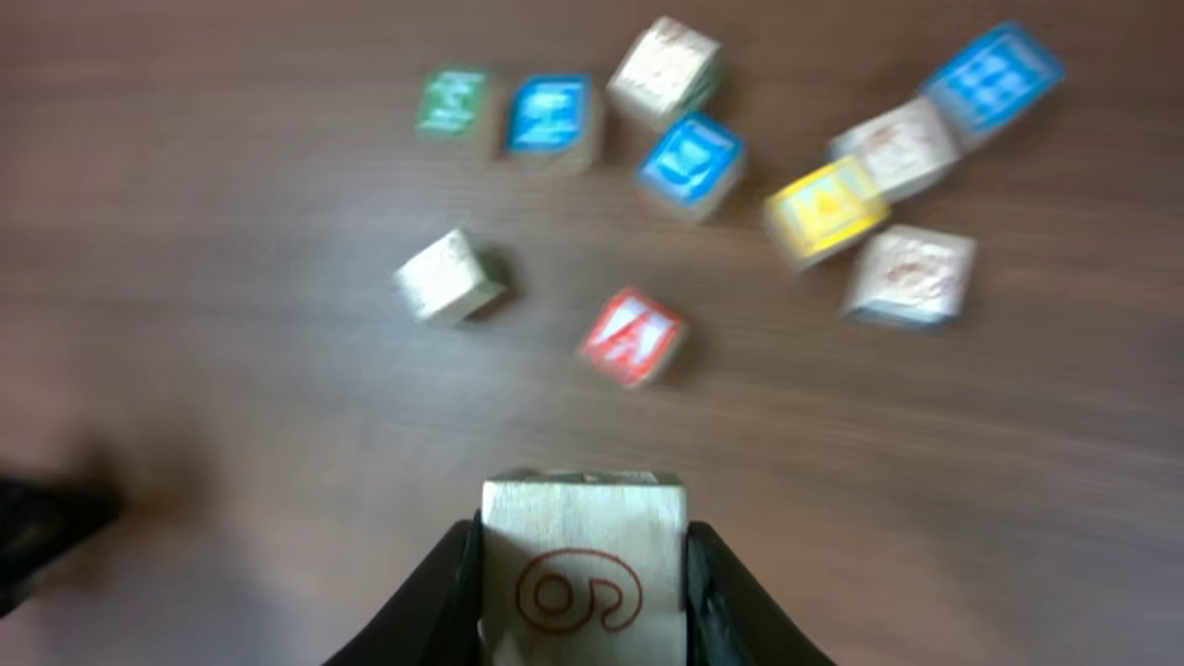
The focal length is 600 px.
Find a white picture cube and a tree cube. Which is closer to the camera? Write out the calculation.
White picture cube: at (663, 84), depth ~ 26.1 cm
Tree cube: at (914, 259), depth ~ 22.9 cm
Comparison: 22.9 < 26.1
Closer to the camera: tree cube
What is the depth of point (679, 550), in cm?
8.7
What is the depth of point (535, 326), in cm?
29.7
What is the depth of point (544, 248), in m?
0.300
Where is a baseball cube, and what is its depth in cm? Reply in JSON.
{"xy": [446, 285], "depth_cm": 27.9}
